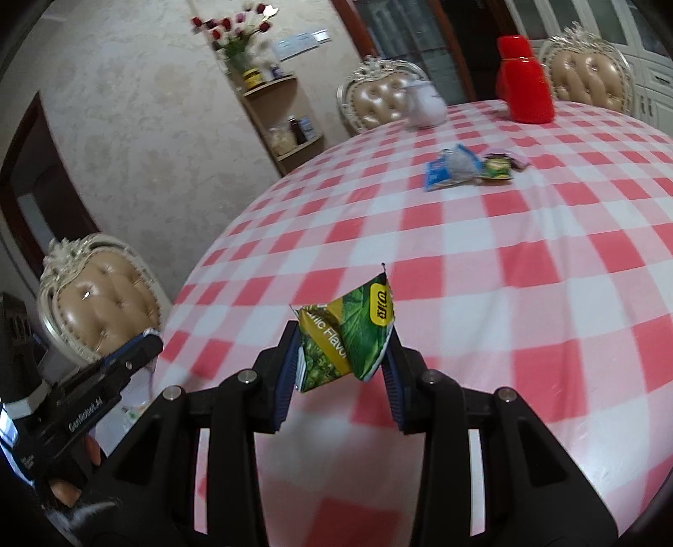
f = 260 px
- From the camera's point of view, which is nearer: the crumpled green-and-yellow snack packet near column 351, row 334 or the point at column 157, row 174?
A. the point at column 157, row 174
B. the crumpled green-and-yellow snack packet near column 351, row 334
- B.
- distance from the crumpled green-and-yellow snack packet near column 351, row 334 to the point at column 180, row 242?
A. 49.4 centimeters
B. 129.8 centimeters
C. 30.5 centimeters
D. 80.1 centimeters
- B.
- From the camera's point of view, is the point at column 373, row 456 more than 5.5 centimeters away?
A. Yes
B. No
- A.
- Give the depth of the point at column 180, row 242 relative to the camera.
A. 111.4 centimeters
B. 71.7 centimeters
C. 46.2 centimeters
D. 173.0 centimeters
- A.
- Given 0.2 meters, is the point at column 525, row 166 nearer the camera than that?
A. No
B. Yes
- A.
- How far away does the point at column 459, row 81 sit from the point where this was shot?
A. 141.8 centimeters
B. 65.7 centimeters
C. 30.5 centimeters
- A.
